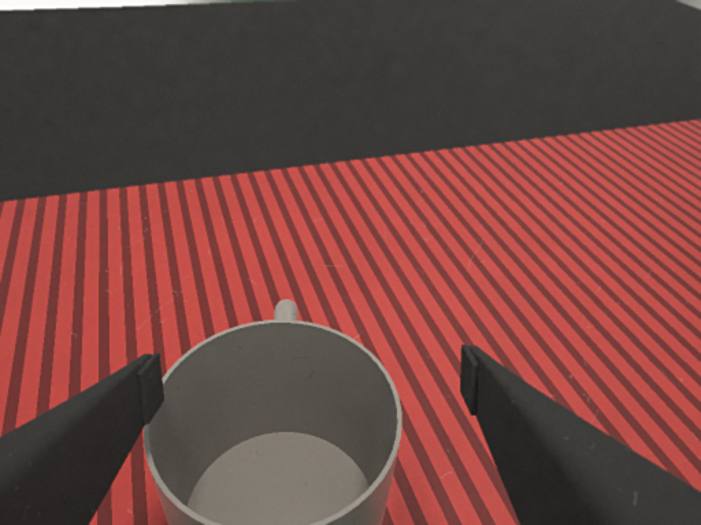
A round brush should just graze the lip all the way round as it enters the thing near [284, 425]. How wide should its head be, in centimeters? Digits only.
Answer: 8
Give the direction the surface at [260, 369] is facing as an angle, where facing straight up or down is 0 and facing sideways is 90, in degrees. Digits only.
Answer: 89
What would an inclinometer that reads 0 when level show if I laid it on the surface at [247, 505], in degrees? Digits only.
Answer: 0
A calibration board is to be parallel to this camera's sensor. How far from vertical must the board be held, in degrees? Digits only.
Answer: 39
